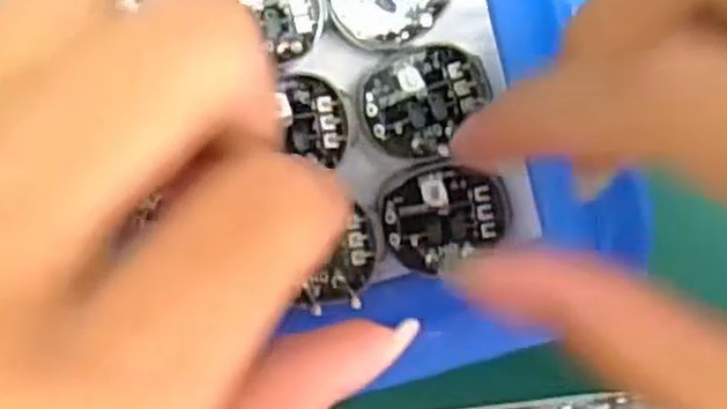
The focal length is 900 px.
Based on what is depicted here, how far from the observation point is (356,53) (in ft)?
0.68

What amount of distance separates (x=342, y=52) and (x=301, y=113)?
1.9 centimetres

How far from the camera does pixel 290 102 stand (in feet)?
0.65

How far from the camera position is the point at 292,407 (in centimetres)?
14.1

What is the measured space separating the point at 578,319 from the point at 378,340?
0.104ft

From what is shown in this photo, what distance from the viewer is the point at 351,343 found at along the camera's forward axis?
0.485 ft

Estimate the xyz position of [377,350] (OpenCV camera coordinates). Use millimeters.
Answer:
(2, 24, 150)

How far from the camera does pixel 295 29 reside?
0.20 metres

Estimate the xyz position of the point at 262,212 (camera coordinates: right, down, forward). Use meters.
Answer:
(-0.013, 0.001, 0.114)

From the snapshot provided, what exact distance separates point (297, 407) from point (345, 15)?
0.312ft

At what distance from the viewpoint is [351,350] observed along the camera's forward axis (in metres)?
0.15

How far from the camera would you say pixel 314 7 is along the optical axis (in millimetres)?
199

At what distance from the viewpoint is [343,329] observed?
14.8cm

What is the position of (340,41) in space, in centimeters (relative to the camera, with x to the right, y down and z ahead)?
(-0.5, -3.8, 20.6)

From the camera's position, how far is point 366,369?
149mm
